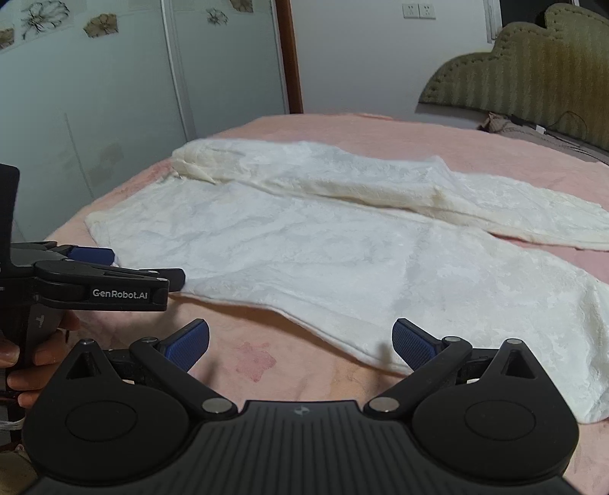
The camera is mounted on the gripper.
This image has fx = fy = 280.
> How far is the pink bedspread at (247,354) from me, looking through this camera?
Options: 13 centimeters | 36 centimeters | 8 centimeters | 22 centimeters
22 centimeters
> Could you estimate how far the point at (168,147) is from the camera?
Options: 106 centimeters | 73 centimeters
106 centimeters
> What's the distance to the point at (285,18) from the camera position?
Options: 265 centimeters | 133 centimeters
133 centimeters
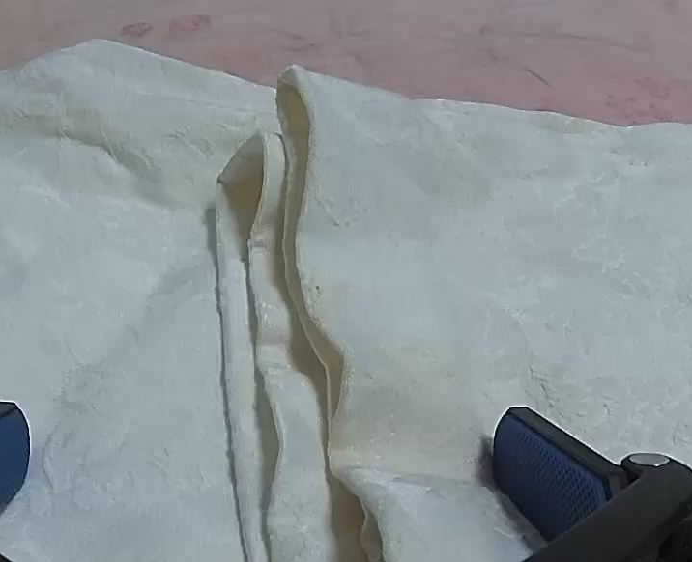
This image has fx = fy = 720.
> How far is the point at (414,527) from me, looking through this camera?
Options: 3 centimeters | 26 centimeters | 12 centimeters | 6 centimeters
12 centimeters
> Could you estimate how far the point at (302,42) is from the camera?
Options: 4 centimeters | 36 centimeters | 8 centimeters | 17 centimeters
36 centimeters
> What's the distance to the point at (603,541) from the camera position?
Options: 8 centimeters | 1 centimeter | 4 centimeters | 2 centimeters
8 centimeters
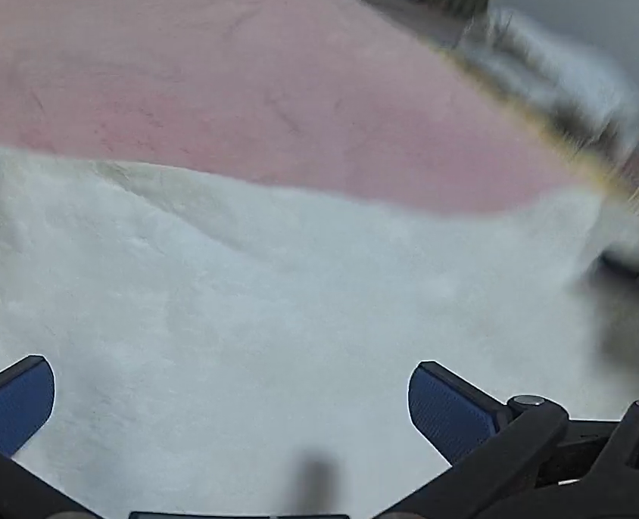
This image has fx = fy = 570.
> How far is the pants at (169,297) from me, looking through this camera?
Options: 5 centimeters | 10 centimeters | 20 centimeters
20 centimeters
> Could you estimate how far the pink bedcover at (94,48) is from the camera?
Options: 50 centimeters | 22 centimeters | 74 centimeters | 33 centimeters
33 centimeters
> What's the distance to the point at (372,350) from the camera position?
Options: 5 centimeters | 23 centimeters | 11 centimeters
23 centimeters
